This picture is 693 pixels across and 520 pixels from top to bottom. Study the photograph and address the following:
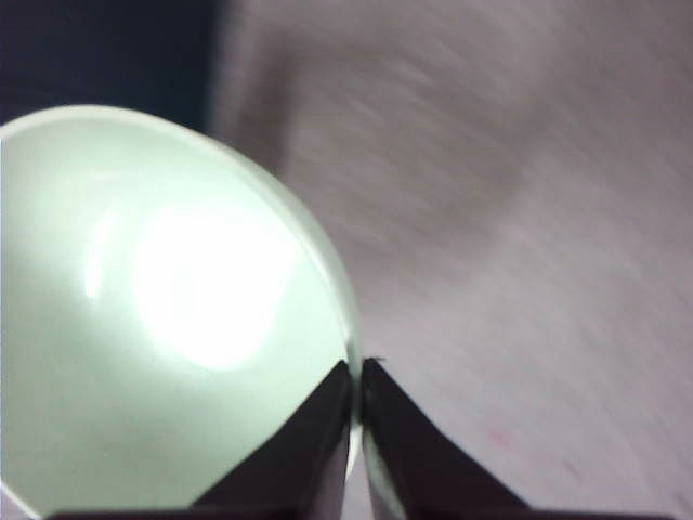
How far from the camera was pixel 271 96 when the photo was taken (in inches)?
9.21

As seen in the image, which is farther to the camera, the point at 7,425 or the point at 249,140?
the point at 249,140

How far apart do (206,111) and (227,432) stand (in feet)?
0.49

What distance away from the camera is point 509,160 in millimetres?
223

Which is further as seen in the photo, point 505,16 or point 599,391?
point 599,391

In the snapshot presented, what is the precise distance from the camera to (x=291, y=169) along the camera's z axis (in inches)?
9.39

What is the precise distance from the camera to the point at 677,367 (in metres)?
0.23

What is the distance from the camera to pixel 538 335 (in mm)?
234

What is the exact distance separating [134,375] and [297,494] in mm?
123

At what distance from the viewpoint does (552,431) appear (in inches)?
9.45

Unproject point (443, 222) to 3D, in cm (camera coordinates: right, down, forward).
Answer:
(4.1, -1.7, 23.2)

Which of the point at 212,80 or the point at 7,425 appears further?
the point at 212,80

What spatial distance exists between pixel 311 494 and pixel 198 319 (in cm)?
11.4

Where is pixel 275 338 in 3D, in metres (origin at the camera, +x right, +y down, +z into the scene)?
(-0.027, 0.027, 0.167)

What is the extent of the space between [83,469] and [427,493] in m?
0.13

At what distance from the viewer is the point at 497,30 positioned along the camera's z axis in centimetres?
21.5

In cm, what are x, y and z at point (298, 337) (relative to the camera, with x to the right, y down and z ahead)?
(-1.9, 2.6, 16.0)

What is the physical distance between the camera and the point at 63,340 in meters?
0.16

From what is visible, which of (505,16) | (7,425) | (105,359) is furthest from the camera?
(505,16)

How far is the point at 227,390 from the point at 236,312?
1.11 inches

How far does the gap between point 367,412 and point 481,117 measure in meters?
0.16

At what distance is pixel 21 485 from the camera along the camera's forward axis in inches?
5.51

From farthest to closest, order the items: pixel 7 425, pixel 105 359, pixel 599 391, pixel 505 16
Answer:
1. pixel 599 391
2. pixel 505 16
3. pixel 105 359
4. pixel 7 425
